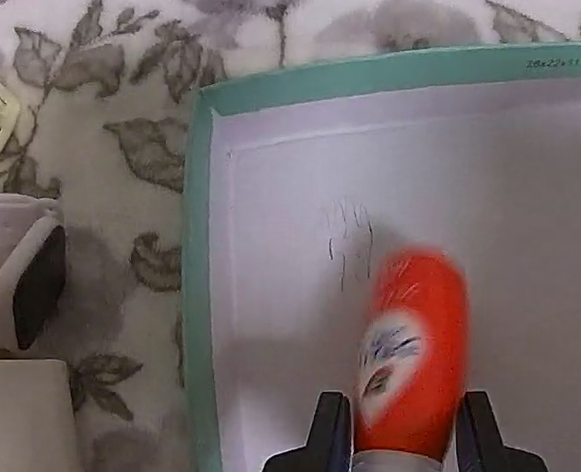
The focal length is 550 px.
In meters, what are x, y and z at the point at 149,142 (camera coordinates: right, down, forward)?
(-0.052, -0.034, 0.193)

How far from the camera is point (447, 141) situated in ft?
0.547

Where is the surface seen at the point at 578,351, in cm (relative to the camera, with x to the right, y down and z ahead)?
(8.1, 3.3, 13.7)

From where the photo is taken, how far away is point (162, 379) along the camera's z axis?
0.162 metres

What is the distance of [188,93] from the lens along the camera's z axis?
7.75 inches

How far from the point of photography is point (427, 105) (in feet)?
0.544

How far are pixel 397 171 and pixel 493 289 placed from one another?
4.7 cm

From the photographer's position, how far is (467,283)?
151 mm

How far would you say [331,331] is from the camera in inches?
6.07

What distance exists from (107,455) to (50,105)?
141 millimetres

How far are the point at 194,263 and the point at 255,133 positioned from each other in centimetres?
5.3

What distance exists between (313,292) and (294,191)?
33 mm

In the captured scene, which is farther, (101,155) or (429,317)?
(101,155)

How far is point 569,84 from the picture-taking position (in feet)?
0.508

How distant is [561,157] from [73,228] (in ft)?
0.556

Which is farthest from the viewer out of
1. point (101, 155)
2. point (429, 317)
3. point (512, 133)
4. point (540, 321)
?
point (101, 155)

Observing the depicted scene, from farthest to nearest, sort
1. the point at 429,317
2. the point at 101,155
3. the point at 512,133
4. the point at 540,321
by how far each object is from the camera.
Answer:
the point at 101,155, the point at 512,133, the point at 540,321, the point at 429,317

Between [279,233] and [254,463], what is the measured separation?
0.069 metres

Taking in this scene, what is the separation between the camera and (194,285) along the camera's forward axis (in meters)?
0.142

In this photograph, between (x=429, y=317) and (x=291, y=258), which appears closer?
(x=429, y=317)

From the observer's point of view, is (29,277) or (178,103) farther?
(178,103)

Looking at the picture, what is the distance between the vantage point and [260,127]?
172mm

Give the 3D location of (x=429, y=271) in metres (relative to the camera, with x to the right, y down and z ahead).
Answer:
(0.031, 0.008, 0.121)
